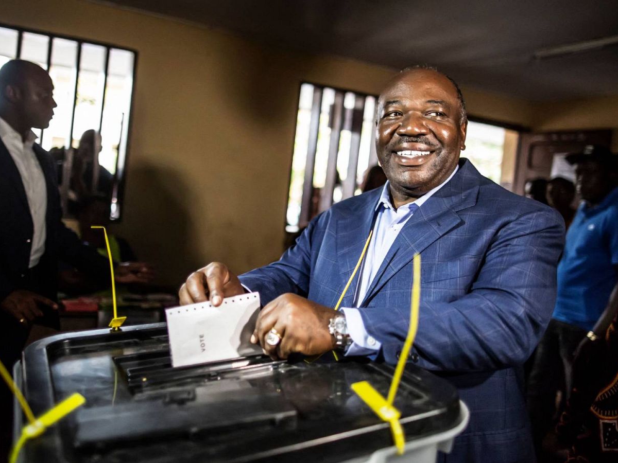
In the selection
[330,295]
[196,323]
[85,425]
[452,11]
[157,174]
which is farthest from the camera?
[157,174]

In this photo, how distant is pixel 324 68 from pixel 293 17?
1.00 meters

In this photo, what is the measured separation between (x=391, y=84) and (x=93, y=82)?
3095mm

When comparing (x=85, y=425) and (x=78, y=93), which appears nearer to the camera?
(x=85, y=425)

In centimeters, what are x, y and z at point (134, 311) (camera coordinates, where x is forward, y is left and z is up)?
(311, 107, -49)

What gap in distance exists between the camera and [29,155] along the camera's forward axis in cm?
225

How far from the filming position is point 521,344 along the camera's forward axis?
38.6 inches

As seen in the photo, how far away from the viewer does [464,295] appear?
1107mm

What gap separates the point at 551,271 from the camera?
3.55 ft

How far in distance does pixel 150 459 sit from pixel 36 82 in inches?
84.1

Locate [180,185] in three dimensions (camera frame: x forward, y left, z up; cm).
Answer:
(411, 104, 37)

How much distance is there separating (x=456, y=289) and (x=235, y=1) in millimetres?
2973

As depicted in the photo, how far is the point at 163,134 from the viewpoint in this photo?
3998 mm

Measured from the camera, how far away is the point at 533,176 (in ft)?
18.8

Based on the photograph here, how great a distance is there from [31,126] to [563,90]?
4930 millimetres

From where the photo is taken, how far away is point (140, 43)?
3854mm

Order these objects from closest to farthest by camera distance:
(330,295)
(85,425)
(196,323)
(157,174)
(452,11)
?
(85,425)
(196,323)
(330,295)
(452,11)
(157,174)

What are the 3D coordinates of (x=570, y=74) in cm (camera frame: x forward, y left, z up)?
(462, -235, 141)

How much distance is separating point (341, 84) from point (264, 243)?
162 cm

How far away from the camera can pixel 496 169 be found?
6.41m

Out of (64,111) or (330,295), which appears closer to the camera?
(330,295)

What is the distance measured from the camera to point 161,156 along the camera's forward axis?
4.01m

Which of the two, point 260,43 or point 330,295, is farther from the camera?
point 260,43
